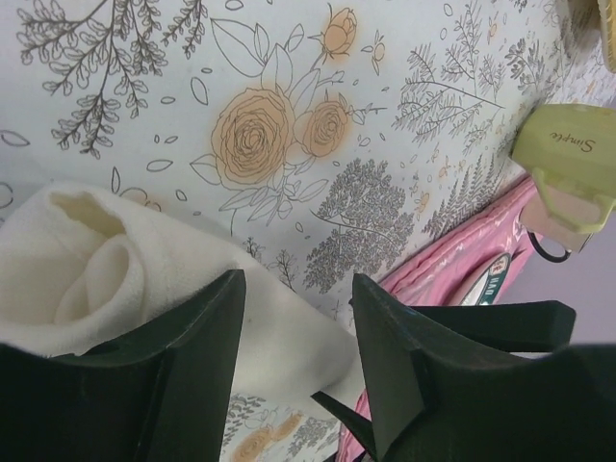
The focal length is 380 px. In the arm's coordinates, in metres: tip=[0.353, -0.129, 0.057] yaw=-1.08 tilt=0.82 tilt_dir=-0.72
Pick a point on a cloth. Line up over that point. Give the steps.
Cloth: pixel (94, 264)
Spot straight below the gripper: (242, 242)
Gap right in the picture ≈ -0.061 m
Gap up in the picture ≈ 0.032 m, after correcting for the viewing angle (in raw pixels, the point is below the landing spot)
Picture right, in the arm's axes = (cos(yaw), sin(yaw)) = (cos(-1.08), sin(-1.08)) = (0.471, -0.882)
Picture up, in the arm's axes = (-sin(yaw), cos(yaw)) = (0.882, 0.471)
Move = gap right × picture right + gap up × picture up = -0.061 × (0.471, -0.882) + 0.032 × (0.882, 0.471) = (-0.001, 0.069) m
Target = tip + move = (0.353, -0.129) + (-0.001, 0.069) = (0.352, -0.060) m
Length of the move = √((-0.001)² + 0.069²) = 0.069 m
Lined up before the move (within 0.02 m)? 0.069 ≥ 0.02, so no
